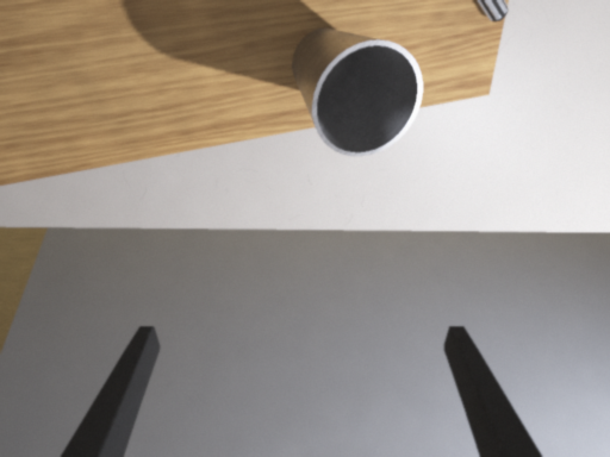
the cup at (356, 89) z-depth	35.0 centimetres
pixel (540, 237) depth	131.1 centimetres
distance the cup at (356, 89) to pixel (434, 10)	9.8 centimetres
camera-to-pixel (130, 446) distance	55.1 centimetres
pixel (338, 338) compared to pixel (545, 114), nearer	pixel (545, 114)
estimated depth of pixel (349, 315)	84.1 centimetres
